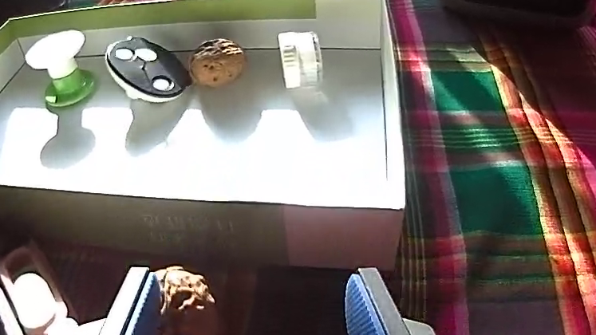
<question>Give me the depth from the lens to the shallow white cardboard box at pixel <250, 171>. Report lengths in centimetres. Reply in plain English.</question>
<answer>Looking through the camera, the shallow white cardboard box at pixel <250, 171> is about 21.5 centimetres away.</answer>
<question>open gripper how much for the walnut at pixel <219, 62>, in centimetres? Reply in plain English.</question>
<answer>The walnut at pixel <219, 62> measures 2.9 centimetres across.</answer>
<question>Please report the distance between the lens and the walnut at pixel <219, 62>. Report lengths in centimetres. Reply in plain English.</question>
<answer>Looking through the camera, the walnut at pixel <219, 62> is about 24.2 centimetres away.</answer>
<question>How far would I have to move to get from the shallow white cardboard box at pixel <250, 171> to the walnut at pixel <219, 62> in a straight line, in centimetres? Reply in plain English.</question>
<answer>Taking depth into account, the shallow white cardboard box at pixel <250, 171> and the walnut at pixel <219, 62> are 6.2 centimetres apart.</answer>
